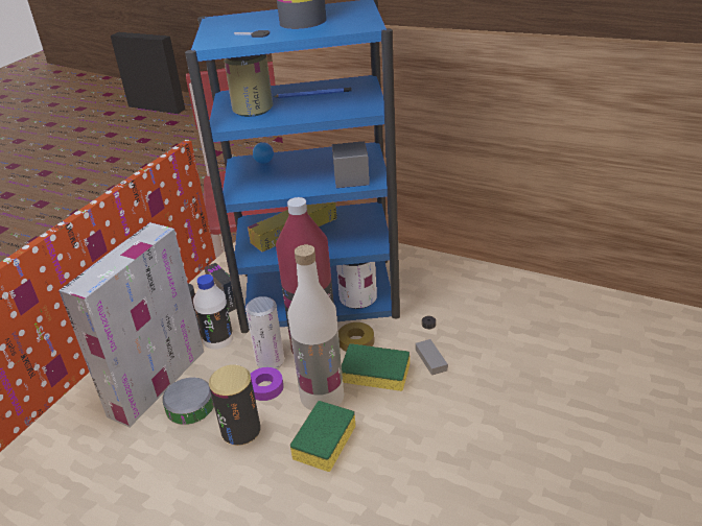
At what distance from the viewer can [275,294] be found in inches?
55.09

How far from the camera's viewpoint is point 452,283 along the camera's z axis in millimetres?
1421

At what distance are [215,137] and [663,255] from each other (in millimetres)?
932

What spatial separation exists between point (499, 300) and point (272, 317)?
0.468m

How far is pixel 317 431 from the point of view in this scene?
3.510 ft

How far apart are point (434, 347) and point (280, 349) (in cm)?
27.5

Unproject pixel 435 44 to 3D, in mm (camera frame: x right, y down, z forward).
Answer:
(170, -444, 1407)

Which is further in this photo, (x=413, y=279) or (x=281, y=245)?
(x=413, y=279)

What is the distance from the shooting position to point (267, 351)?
3.962ft

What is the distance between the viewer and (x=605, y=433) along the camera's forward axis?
108.4 cm

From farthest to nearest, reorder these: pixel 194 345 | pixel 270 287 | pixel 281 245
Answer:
pixel 270 287
pixel 194 345
pixel 281 245

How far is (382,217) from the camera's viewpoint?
1.364m

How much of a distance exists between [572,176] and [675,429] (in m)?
0.553

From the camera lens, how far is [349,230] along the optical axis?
4.375ft

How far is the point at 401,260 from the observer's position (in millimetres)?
1500

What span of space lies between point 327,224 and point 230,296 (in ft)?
0.798

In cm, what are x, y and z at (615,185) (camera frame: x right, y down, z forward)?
(52.3, -15.4, 139.9)

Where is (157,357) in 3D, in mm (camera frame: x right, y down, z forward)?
(-334, 163, 1166)

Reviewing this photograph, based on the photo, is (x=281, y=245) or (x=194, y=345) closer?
(x=281, y=245)

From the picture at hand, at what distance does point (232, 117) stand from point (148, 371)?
1.490 ft

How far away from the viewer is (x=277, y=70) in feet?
5.298

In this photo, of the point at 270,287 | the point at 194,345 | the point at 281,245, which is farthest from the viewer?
the point at 270,287
